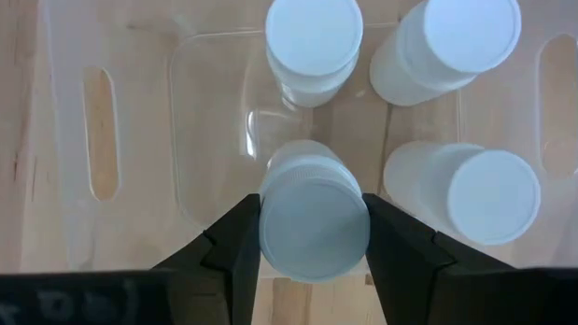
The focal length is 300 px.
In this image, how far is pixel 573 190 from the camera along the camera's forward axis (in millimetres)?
186

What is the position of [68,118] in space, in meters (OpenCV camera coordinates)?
(-0.139, -0.028, 0.189)

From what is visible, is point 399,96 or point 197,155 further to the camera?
point 197,155

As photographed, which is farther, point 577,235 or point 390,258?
point 577,235

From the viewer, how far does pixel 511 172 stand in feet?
0.367

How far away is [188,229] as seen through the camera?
0.192 metres

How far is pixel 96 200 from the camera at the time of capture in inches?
7.56

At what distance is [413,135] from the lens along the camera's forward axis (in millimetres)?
187

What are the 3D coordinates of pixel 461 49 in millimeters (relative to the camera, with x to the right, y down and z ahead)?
(62, -41, 109)

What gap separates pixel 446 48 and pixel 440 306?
0.088m

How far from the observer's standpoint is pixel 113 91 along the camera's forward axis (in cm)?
18.8

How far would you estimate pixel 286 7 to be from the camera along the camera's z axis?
0.109 m

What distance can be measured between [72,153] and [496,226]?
0.230 m

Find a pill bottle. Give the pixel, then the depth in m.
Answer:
[315, 225], 0.095 m

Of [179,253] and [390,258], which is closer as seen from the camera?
[179,253]

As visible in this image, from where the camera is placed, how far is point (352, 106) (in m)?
0.186

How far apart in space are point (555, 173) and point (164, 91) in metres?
0.246

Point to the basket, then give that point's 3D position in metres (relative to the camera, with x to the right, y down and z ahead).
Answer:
(105, 133), at (-0.116, -0.018, 0.190)

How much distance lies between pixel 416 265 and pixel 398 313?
20mm
